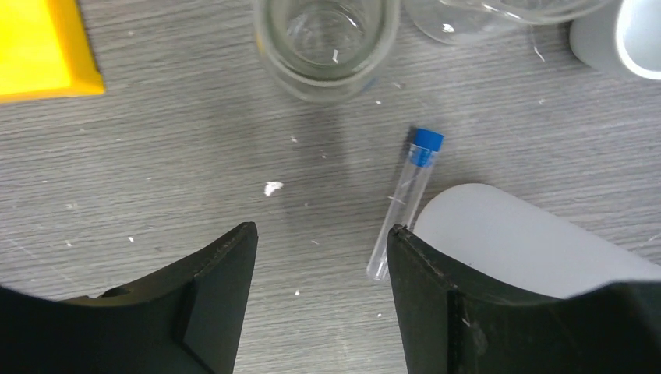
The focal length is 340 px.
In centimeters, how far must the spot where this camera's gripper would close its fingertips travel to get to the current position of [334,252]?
4.0

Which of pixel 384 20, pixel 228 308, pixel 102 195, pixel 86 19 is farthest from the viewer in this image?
pixel 102 195

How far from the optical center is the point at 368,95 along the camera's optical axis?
161 millimetres

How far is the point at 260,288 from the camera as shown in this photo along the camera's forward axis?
7.52 inches

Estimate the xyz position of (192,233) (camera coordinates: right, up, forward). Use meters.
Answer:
(-0.072, -0.023, 0.181)

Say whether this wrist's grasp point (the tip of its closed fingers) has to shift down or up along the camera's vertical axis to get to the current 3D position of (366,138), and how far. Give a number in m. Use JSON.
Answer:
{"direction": "up", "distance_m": 0.044}

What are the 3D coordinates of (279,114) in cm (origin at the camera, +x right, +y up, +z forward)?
(-2.3, 3.7, 16.4)

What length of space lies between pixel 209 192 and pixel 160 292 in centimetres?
10.6

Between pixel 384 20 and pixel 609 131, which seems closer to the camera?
pixel 384 20

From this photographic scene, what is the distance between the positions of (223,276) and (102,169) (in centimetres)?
11.4

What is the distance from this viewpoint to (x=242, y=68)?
0.517 ft

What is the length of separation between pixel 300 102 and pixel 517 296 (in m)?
0.124

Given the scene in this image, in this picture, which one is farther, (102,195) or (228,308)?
(102,195)

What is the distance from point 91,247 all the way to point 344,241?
0.139 meters

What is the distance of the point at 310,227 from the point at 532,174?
118mm

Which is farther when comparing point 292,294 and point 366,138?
point 292,294

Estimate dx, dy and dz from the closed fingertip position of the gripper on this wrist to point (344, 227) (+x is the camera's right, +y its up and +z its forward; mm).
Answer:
(13, -2, 31)

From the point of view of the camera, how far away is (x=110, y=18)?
151 mm

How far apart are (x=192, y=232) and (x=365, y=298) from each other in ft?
0.340

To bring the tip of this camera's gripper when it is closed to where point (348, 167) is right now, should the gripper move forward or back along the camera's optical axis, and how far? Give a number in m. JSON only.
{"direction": "forward", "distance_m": 0.022}

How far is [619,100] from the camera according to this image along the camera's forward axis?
0.533 ft

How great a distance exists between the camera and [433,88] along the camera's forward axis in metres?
0.161

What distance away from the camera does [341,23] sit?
15.3cm

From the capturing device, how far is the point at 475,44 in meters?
0.155

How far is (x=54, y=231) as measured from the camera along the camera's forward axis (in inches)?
7.09

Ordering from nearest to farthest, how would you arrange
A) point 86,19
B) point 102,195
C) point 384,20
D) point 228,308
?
point 384,20
point 228,308
point 86,19
point 102,195

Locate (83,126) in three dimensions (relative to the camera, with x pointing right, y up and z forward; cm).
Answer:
(-12.0, 3.2, 16.5)
